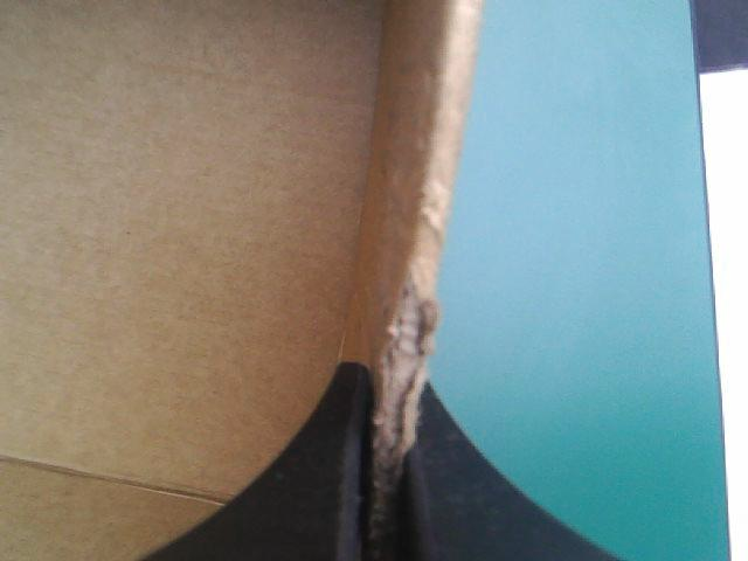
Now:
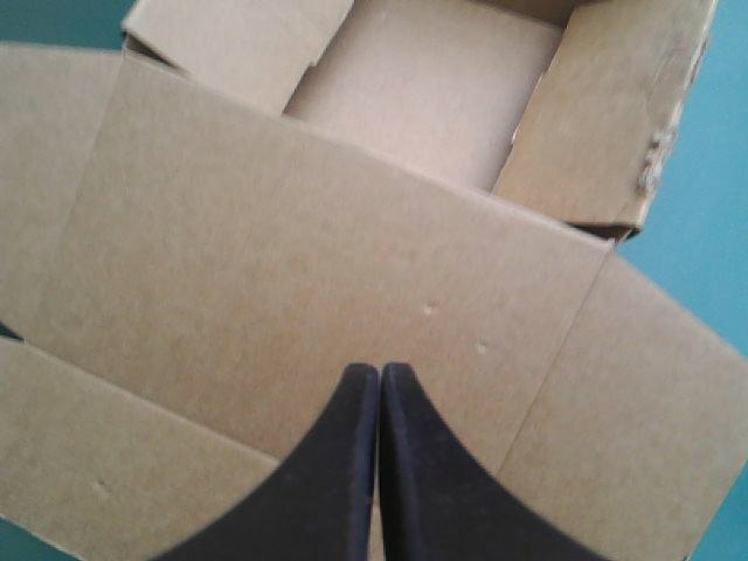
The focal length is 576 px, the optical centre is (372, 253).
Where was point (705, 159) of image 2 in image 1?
[576, 246]
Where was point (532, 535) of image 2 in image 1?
on the gripper
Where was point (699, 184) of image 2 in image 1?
[571, 288]
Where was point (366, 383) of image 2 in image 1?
on the gripper
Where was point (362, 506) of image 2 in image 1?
on the gripper
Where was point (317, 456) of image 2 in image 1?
on the gripper
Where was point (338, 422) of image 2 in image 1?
on the gripper
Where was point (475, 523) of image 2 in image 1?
on the gripper
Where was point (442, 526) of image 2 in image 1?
on the gripper
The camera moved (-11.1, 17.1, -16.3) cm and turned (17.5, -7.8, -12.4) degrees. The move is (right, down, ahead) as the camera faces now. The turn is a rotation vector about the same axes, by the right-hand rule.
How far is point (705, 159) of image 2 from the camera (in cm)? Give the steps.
Same point in image 1: (576, 246)
Lens distortion: small
Without the rotation = (576, 246) rotated by (-17.5, 7.8, 12.4) degrees = (660, 491)
Parallax in y = 491 - 159 = 332 px
Pixels from centre = 491 - 253 = 238 px
Depth = (focal length * move down - pixels from centre * move ahead) / parallax = (576 * 17.1 - 238 * (-16.3)) / 332 = (9849.6 - (-3879.4)) / 332 = 13729 / 332 = 41.4 cm
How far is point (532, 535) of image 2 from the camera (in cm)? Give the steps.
Same point in image 1: it moves with the camera, so can't triangulate
Depth by eye ≈ 6.4 cm
